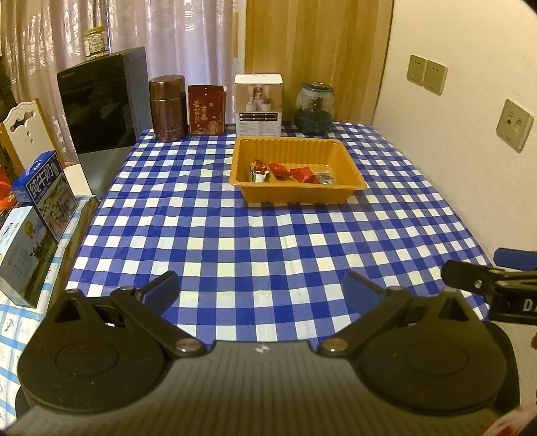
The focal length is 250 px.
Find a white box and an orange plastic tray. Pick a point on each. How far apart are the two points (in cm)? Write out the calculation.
White box: at (258, 93), depth ≈ 63.1 cm
Orange plastic tray: at (321, 155), depth ≈ 62.5 cm
Difference in the image plane ≈ 24.3 cm
Depth difference = 63.1 - 62.5 = 0.6 cm
Distance = √(difference in the image plane² + depth difference²) = √(24.3² + 0.6²) = 24.3 cm
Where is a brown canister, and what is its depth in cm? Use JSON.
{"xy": [166, 90], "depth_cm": 61.4}
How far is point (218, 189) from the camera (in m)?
0.55
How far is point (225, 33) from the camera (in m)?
1.23
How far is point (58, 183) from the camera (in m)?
0.72
